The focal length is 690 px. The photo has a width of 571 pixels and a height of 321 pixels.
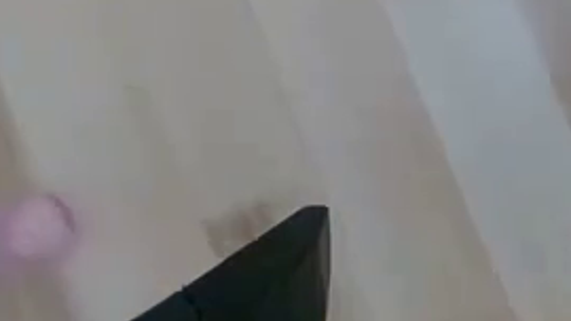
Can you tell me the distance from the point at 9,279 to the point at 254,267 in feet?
0.664

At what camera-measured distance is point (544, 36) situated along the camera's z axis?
8.94 inches

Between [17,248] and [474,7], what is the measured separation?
18.0cm

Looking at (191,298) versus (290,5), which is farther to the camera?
(290,5)

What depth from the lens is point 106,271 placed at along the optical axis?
0.840 feet

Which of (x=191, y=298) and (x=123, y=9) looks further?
(x=123, y=9)

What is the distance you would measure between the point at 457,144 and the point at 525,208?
0.106 feet

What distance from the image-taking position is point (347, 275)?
0.240 meters

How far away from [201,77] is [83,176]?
0.179 ft

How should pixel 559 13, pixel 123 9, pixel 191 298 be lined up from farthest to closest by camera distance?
pixel 123 9 > pixel 559 13 > pixel 191 298

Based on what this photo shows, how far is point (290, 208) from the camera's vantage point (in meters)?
0.244

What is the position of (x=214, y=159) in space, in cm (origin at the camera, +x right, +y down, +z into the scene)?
(-2.4, -0.1, 24.9)

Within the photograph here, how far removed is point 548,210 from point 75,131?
0.169 metres

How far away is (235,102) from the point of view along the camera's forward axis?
24.7 centimetres

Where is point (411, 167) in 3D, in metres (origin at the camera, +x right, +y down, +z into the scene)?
(0.044, 0.003, 0.236)

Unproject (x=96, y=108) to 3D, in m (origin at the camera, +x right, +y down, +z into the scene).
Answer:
(-0.065, -0.019, 0.256)

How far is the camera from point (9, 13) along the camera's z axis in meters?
0.262

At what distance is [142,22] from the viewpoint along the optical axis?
25.3cm

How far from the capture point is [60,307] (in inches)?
10.18

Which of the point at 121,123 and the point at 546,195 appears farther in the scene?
the point at 121,123

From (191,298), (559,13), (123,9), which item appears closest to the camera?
(191,298)

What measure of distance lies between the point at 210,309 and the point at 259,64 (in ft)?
0.590

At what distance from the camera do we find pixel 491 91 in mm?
231
